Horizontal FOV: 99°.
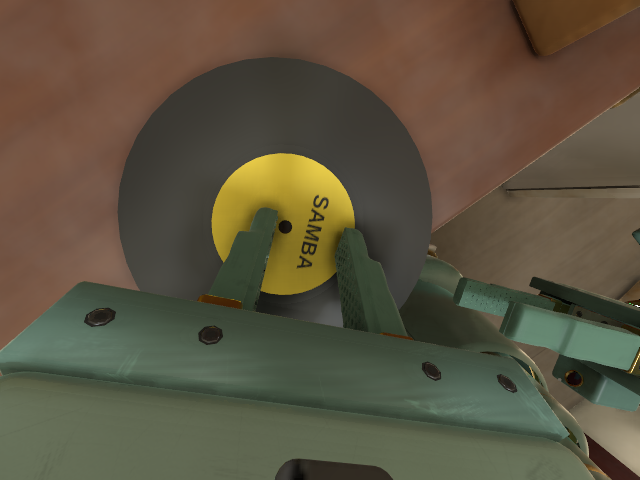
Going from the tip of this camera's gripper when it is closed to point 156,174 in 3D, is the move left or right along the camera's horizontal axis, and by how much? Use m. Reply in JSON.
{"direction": "left", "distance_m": 0.078}

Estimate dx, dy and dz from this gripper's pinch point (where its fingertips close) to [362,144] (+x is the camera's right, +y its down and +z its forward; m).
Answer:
(0.030, -0.050, -0.001)

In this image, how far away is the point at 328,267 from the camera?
0.526 ft

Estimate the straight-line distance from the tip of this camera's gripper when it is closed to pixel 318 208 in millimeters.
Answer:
16

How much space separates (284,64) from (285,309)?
133mm

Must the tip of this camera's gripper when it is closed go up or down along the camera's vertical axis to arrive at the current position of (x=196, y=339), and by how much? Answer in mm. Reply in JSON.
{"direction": "down", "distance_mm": 23}

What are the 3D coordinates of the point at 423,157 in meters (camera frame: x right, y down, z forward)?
(0.060, -0.048, 0.159)

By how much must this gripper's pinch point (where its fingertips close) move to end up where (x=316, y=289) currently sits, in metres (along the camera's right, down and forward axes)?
(0.005, 0.033, 0.009)

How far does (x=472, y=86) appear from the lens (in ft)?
0.51

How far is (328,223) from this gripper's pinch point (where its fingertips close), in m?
0.01

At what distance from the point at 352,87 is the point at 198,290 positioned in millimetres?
140

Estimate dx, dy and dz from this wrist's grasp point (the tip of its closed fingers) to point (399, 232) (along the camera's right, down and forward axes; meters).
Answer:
(0.054, -0.001, 0.010)

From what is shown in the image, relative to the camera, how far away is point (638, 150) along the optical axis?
57.5cm

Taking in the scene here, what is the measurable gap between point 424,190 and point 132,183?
0.523 ft

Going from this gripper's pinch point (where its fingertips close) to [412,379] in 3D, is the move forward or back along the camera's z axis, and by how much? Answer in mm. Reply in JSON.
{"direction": "back", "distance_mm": 92}

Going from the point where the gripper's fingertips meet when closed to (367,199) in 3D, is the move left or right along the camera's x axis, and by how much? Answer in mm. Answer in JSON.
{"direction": "right", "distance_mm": 34}

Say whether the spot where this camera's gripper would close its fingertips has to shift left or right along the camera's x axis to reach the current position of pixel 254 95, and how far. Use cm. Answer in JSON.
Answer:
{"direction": "left", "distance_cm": 2.7}

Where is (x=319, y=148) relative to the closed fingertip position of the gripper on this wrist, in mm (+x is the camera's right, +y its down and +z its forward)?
(7, -47, -3)

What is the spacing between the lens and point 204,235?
15.0cm

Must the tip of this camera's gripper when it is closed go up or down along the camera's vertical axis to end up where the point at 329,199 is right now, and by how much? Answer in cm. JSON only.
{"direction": "up", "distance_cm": 1.9}
